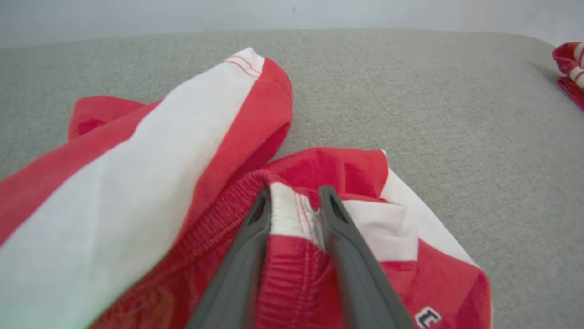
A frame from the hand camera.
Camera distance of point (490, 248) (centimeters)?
The depth is 13.2 centimeters.
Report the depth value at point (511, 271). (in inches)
Point (511, 271) sits about 5.0 inches away.
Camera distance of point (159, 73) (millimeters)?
I'd estimate 181 millimeters.
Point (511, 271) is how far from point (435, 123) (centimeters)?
About 11.3 centimeters.
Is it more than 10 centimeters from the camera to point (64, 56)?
Yep.
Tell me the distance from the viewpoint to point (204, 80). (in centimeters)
It's 10.8 centimeters away.
